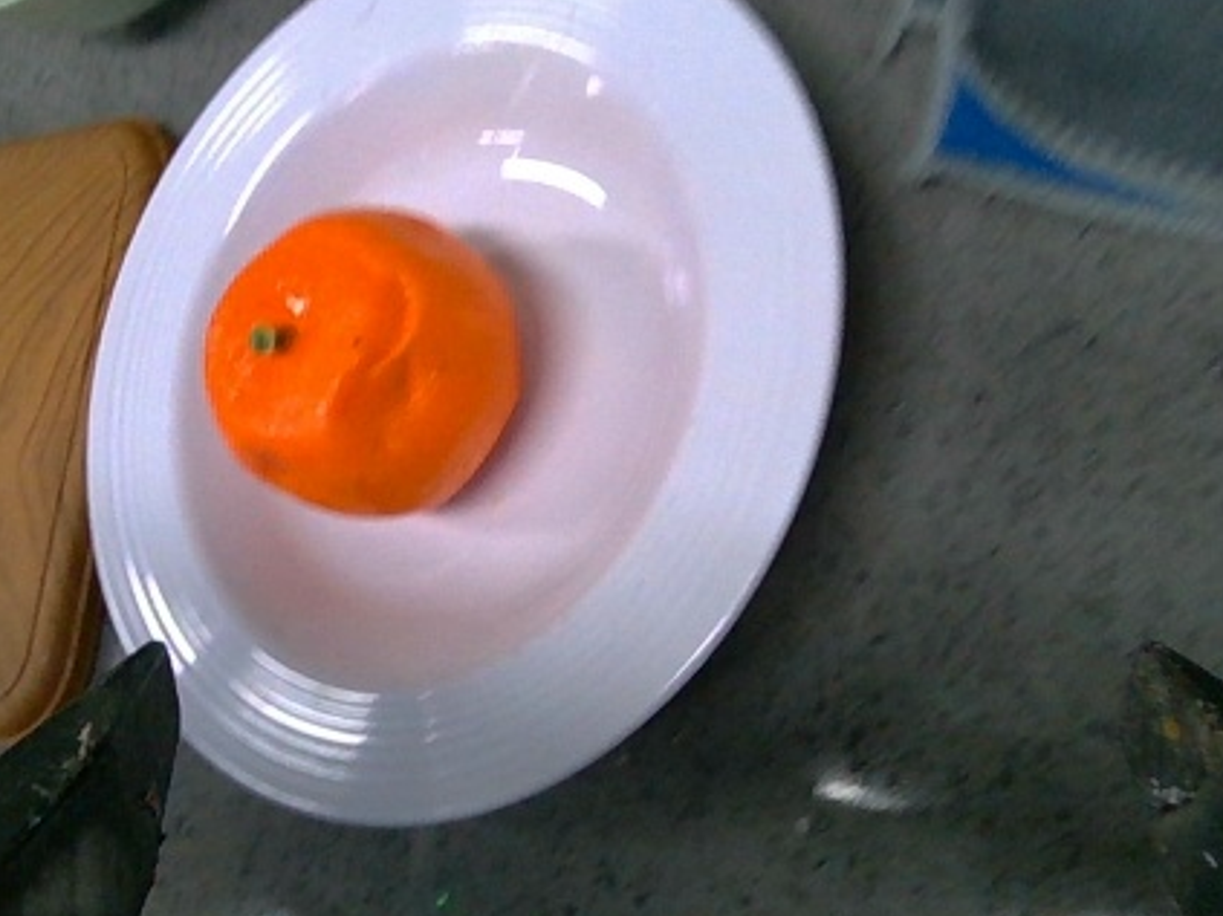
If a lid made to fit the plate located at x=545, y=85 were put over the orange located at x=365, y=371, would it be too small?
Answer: No.
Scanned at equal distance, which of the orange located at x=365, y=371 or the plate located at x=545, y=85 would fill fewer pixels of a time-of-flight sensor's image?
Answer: The orange.
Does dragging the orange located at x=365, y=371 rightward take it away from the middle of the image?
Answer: No.
